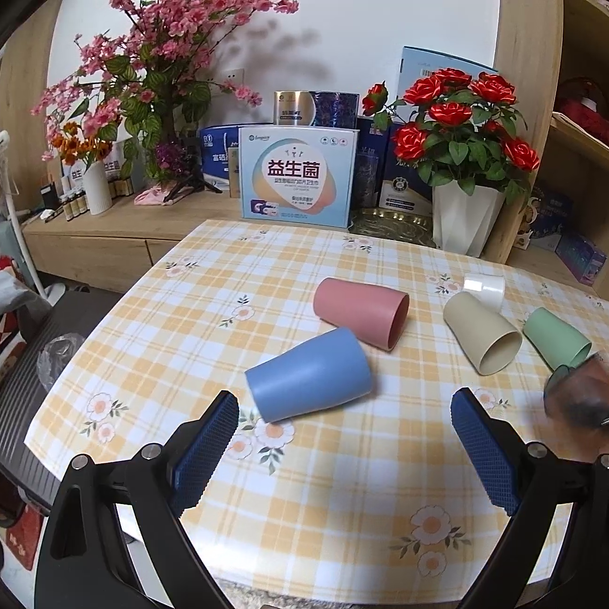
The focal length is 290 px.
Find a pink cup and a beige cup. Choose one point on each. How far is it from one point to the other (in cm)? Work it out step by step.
Pink cup: at (359, 311), depth ≈ 32.3 cm
Beige cup: at (481, 330), depth ≈ 31.5 cm
Gap in the image plane ≈ 14.8 cm
Depth gap = 32.3 - 31.5 = 0.8 cm
Total distance = sqrt(gap in the image plane^2 + depth gap^2) = sqrt(14.8^2 + 0.8^2) = 14.8 cm
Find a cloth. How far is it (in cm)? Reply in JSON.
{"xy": [298, 492], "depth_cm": 21.1}
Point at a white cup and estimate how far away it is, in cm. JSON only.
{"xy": [486, 288], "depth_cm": 40.1}
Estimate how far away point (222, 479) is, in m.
0.207
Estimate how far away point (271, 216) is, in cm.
67.0
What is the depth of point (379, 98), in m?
0.462
